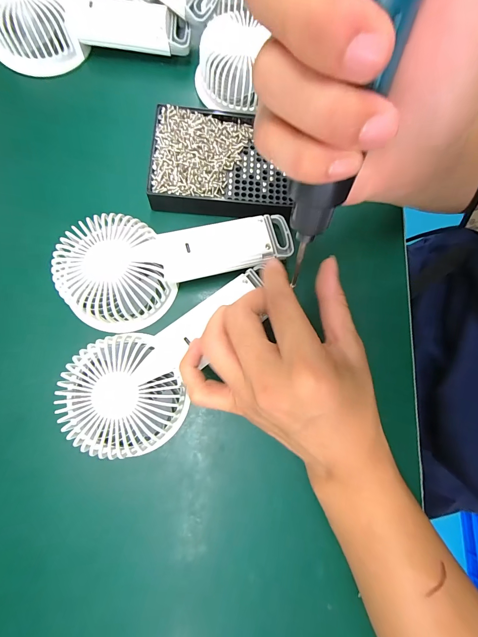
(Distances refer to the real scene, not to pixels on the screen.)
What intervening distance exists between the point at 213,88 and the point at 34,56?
16.2 cm

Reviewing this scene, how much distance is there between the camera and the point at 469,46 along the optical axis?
0.302 feet

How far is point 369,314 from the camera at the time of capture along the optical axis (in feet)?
0.810

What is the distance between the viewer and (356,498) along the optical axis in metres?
0.172

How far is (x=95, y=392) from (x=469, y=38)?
9.19 inches

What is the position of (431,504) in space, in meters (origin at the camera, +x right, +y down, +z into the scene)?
(0.211, 0.203, 0.312)

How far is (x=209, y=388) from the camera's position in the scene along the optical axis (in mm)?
180

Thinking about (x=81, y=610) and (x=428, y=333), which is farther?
(x=428, y=333)

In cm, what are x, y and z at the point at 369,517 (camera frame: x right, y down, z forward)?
(7.8, 11.9, 17.0)

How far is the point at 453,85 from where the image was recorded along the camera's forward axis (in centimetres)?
10.0

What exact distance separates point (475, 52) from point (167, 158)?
0.205 m

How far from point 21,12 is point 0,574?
0.435m

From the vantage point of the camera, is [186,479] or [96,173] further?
[96,173]

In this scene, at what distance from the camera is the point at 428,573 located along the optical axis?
0.162 m

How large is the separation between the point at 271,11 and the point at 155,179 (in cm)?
17.1

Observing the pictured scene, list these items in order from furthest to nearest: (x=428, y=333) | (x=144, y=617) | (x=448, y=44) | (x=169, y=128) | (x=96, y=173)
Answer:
(x=428, y=333) → (x=96, y=173) → (x=169, y=128) → (x=144, y=617) → (x=448, y=44)

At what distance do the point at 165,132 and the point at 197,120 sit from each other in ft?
0.103

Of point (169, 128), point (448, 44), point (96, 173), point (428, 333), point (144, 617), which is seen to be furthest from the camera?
point (428, 333)

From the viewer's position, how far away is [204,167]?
0.244 meters

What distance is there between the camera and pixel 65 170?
0.876 ft

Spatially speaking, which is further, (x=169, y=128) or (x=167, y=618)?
(x=169, y=128)

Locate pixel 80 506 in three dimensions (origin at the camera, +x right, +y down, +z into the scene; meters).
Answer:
(-0.117, 0.139, 0.211)

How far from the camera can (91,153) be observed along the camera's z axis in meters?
0.273
